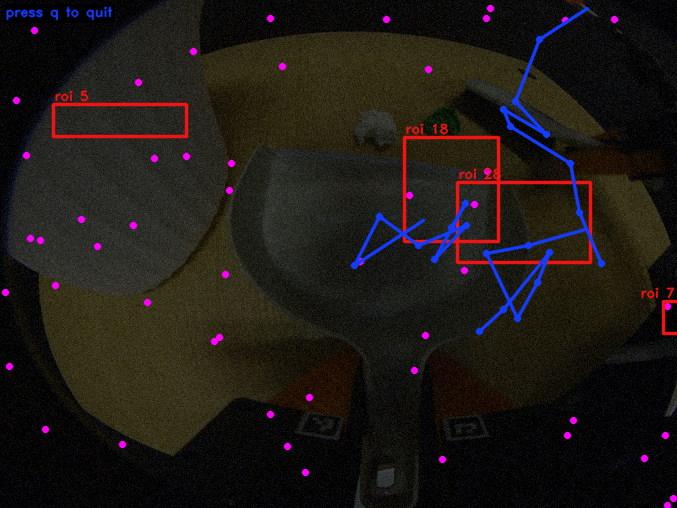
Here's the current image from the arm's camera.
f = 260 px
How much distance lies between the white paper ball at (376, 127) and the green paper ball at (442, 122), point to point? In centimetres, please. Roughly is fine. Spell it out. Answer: eight centimetres
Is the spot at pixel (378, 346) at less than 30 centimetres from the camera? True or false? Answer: true
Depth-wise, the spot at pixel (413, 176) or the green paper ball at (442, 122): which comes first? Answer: the spot at pixel (413, 176)
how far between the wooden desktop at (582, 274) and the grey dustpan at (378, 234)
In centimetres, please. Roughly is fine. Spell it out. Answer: twenty centimetres
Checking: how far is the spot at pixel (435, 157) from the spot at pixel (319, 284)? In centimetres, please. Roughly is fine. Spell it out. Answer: fifteen centimetres
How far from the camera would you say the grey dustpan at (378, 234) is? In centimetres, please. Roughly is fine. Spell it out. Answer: sixteen centimetres
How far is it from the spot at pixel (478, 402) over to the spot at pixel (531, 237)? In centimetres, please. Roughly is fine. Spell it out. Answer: seventeen centimetres
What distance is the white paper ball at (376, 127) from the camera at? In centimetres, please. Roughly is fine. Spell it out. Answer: seventeen centimetres
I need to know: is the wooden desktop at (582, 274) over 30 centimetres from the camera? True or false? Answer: false
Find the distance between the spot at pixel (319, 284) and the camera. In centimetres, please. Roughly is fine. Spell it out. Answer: sixteen centimetres
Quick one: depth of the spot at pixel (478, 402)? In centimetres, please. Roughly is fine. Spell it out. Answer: seven centimetres
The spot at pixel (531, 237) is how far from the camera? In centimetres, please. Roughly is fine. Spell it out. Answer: seventeen centimetres
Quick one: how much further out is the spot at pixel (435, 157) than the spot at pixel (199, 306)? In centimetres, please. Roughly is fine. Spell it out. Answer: five centimetres
